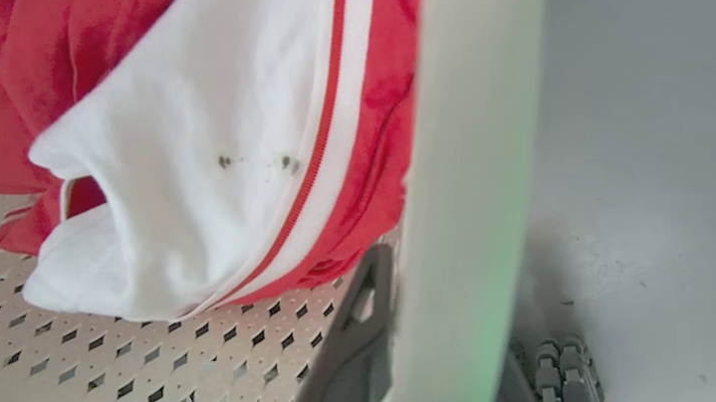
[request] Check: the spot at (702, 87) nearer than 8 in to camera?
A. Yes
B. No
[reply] B. No
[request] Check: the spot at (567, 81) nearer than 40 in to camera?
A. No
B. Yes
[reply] B. Yes
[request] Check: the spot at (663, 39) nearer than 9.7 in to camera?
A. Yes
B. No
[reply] B. No
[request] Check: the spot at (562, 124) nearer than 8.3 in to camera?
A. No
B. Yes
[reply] A. No
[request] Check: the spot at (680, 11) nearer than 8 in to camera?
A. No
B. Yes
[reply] A. No
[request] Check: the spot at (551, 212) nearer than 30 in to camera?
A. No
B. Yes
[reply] B. Yes
